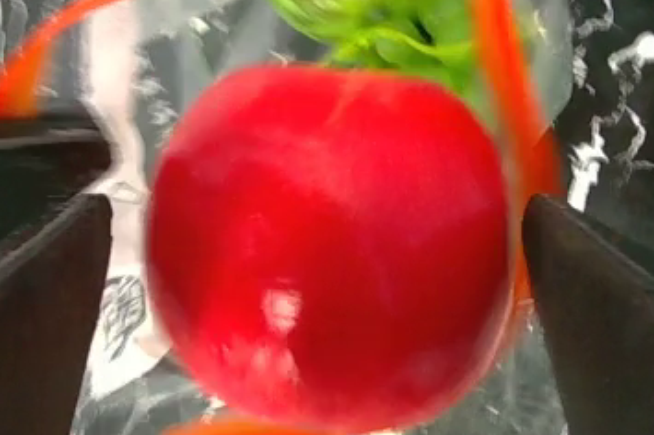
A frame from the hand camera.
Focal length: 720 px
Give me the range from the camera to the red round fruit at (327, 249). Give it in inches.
4.9 inches
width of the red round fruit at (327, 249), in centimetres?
7.0 centimetres
